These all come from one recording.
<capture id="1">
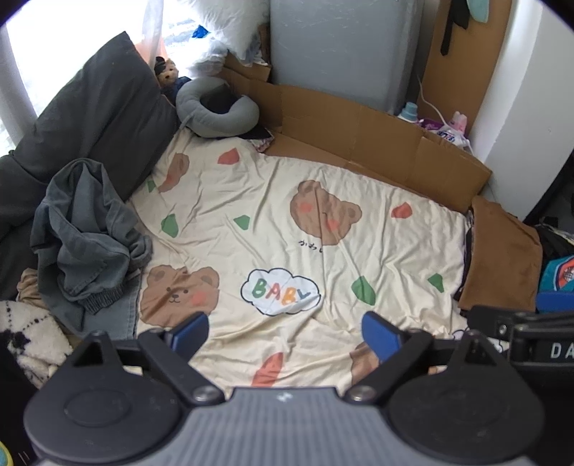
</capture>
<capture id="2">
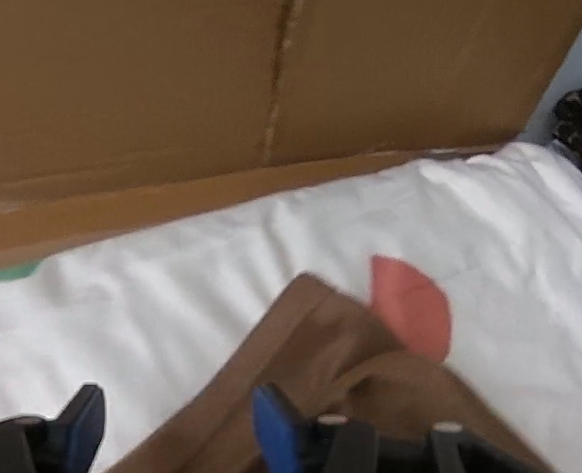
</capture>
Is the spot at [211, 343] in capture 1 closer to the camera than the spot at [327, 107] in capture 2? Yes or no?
no

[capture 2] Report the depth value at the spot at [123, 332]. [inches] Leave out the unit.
8.7

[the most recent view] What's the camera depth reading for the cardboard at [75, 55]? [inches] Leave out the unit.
9.5

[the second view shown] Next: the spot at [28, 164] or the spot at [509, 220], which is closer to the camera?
spot at [28, 164]

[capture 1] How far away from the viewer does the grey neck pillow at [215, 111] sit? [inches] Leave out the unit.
32.7

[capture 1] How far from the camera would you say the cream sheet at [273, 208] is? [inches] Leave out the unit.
29.4

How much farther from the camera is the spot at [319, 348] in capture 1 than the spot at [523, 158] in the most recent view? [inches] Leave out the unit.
6.2

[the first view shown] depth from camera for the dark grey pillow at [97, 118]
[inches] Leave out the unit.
22.2

